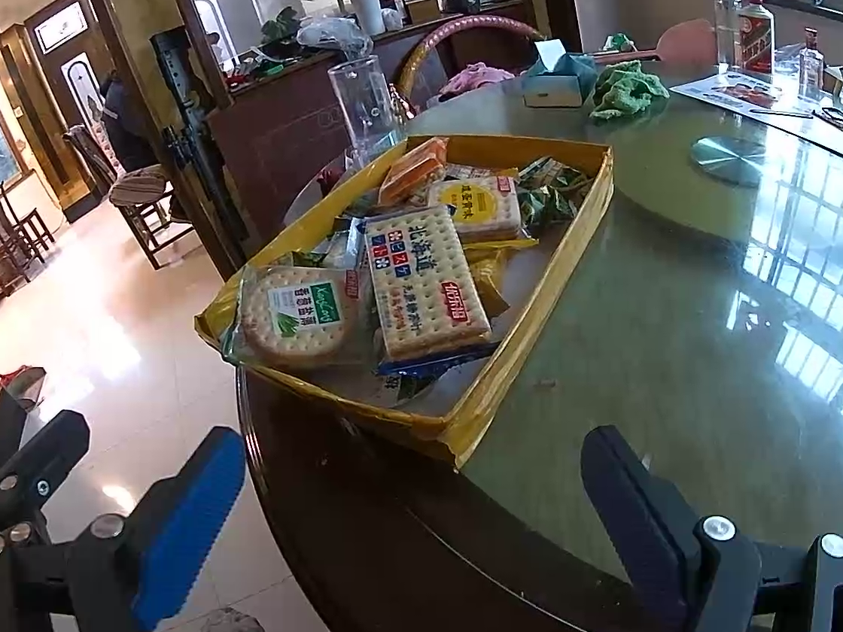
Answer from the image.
To move the round cracker pack near x=295, y=313 off the picture by the shortest route, should it be slid right or left? Left.
Suppose the round cracker pack near x=295, y=313 is pushed on its left side, camera view. Does it slide toward the rectangular cracker pack near x=427, y=279? Yes.
